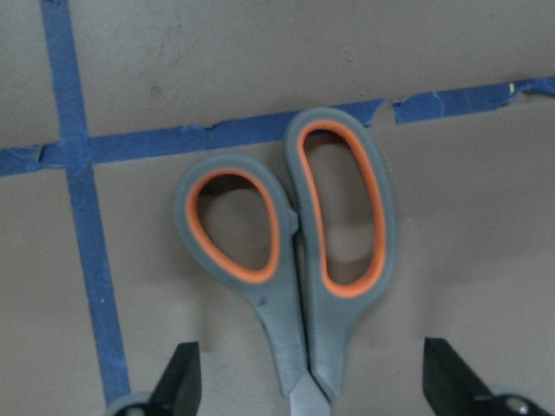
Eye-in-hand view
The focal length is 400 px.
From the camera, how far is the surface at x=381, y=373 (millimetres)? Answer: approximately 160 millimetres
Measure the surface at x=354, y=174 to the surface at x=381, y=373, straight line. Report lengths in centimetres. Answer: approximately 8.0 centimetres
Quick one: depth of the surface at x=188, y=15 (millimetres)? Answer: approximately 146 millimetres
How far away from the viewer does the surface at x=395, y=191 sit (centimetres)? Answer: approximately 15.4 centimetres
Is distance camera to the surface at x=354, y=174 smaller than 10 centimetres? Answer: no
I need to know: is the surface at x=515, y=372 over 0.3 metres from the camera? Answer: no
